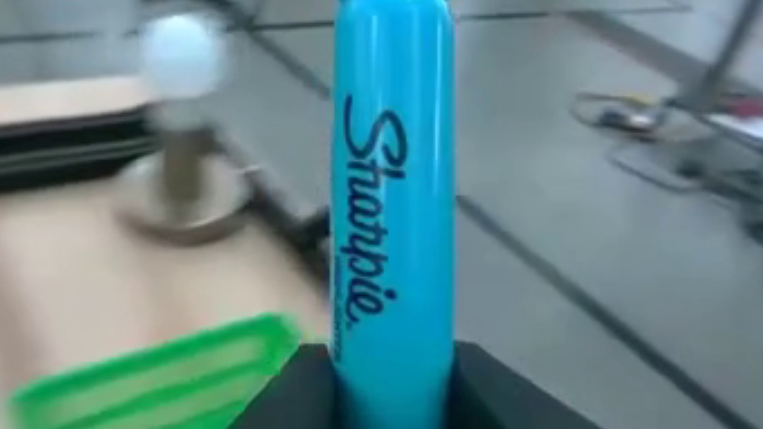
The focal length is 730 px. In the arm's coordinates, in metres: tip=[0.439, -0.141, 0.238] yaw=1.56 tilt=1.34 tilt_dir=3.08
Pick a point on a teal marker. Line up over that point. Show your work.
Teal marker: at (389, 174)
Going straight down, the gripper lands at: (390, 369)
Offset right in the image ≈ -0.010 m
Offset up in the image ≈ -0.001 m
Image right, in the arm's axes = (cos(yaw), sin(yaw)) = (cos(1.56), sin(1.56)) = (0.011, 1.000)
Image up, in the arm's axes = (-sin(yaw), cos(yaw)) = (-1.000, 0.011)
Move = offset right · image right + offset up · image up = -0.010 · (0.011, 1.000) + (-0.001) · (-1.000, 0.011) = (0.001, -0.010) m
Target = tip + move = (0.439, -0.141) + (0.001, -0.010) = (0.440, -0.151) m
Length of the move = √(0.001² + (-0.010)²) = 0.010 m
Already lined up (within 0.02 m)? 0.010 < 0.02, so yes
